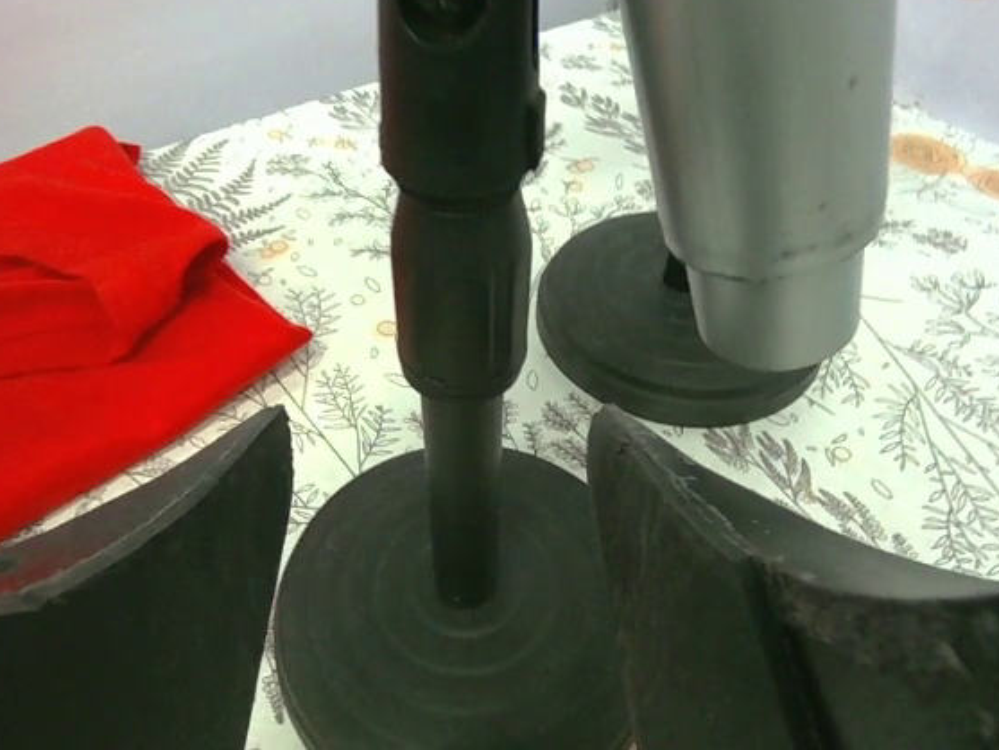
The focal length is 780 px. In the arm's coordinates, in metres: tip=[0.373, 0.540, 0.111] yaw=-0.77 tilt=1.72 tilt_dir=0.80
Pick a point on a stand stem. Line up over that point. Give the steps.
Stand stem: pixel (463, 422)
Spot straight below the gripper: (437, 423)
Gap right in the picture ≈ 0.006 m
Gap up in the picture ≈ 0.003 m
Picture right, in the arm's axes = (cos(yaw), sin(yaw)) = (cos(-0.77), sin(-0.77)) = (0.718, -0.696)
Picture up, in the arm's axes = (-sin(yaw), cos(yaw)) = (0.696, 0.718)
Move = gap right · picture right + gap up · picture up = 0.006 · (0.718, -0.696) + 0.003 · (0.696, 0.718) = (0.006, -0.002) m
New position = tip + move = (0.373, 0.540) + (0.006, -0.002) = (0.379, 0.538) m
Distance to move = √(0.006² + (-0.002)²) = 0.006 m
Already lined up (within 0.02 m)? 0.006 < 0.02, so yes
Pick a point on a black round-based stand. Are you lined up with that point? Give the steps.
Black round-based stand: pixel (621, 341)
Spot straight below the gripper: (437, 423)
Gap right in the picture ≈ 0.064 m
Gap up in the picture ≈ 0.111 m
Picture right, in the arm's axes = (cos(yaw), sin(yaw)) = (cos(-0.77), sin(-0.77)) = (0.718, -0.696)
Picture up, in the arm's axes = (-sin(yaw), cos(yaw)) = (0.696, 0.718)
Move = gap right · picture right + gap up · picture up = 0.064 · (0.718, -0.696) + 0.111 · (0.696, 0.718) = (0.123, 0.035) m
New position = tip + move = (0.373, 0.540) + (0.123, 0.035) = (0.496, 0.575) m
Distance to move = √(0.123² + 0.035²) = 0.128 m
Lined up (within 0.02 m)? 0.128 ≥ 0.02, so no
